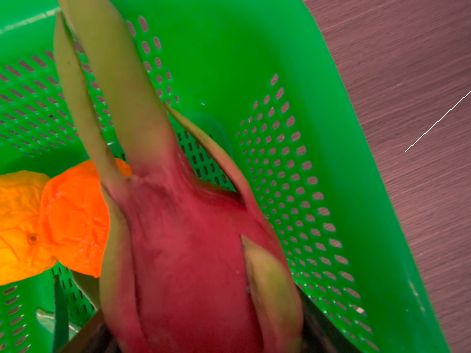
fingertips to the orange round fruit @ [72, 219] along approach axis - 1.3 inches.
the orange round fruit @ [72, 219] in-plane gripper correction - 3.3 inches left, 0.5 inches up.
